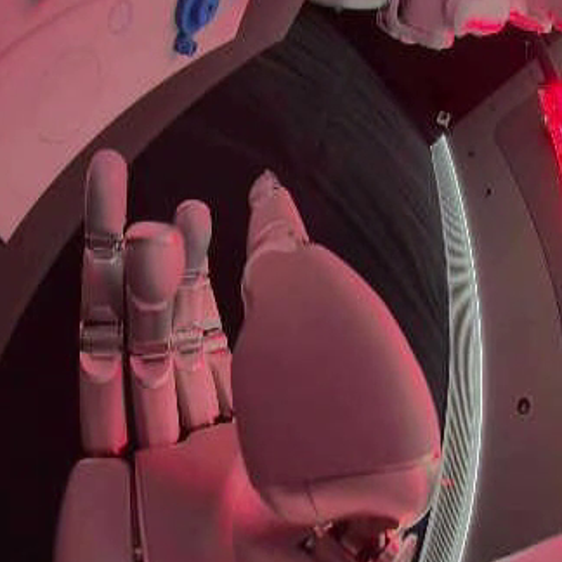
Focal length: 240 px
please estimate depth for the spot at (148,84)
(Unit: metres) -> About 0.189 meters
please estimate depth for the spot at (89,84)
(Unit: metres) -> About 0.116 meters
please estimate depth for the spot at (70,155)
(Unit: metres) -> About 0.139 meters
